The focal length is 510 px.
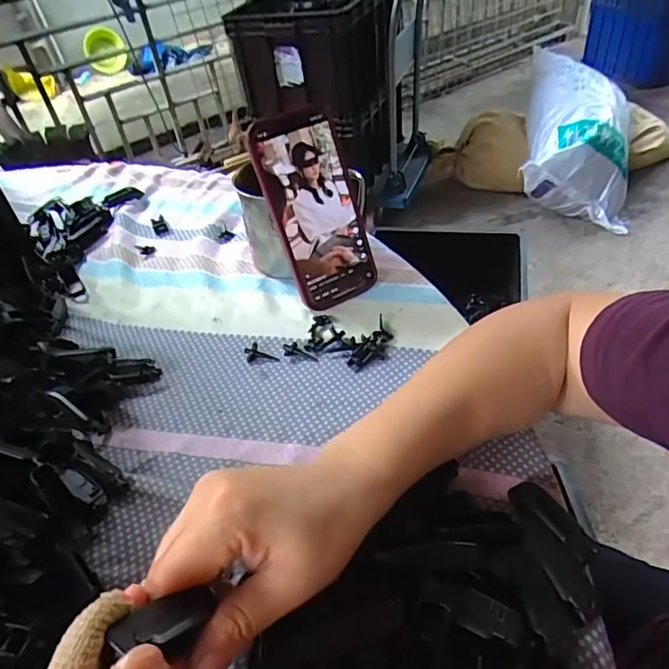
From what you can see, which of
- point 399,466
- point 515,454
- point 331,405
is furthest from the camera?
point 331,405

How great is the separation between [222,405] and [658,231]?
2083 millimetres

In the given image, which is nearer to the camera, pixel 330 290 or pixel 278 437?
pixel 278 437

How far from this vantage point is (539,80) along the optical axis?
7.397ft

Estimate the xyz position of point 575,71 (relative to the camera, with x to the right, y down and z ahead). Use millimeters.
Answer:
(971, -1059, 2133)

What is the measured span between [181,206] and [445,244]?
35.77 inches

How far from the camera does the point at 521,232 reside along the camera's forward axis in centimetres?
196.8

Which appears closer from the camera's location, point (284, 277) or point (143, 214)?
point (284, 277)

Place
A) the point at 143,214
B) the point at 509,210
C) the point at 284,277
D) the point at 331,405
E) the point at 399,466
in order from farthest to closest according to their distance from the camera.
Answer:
the point at 509,210
the point at 143,214
the point at 284,277
the point at 331,405
the point at 399,466

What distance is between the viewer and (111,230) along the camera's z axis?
609mm

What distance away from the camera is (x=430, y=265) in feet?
4.81

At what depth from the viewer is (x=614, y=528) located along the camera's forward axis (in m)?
1.08

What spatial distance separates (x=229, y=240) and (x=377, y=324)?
22.4 cm

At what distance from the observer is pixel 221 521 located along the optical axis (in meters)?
0.20

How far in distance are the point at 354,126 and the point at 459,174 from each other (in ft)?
2.01

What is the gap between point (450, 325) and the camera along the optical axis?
0.43m

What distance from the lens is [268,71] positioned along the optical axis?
183.9 cm

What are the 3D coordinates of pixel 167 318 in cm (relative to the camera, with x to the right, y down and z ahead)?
(-15.6, -1.4, 47.5)

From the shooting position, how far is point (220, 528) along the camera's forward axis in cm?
19.8

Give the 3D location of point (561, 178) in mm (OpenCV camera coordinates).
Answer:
(818, -561, 1885)

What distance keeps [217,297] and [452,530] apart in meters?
0.32

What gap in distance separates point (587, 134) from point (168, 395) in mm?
1956

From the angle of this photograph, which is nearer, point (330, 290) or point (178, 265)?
point (330, 290)
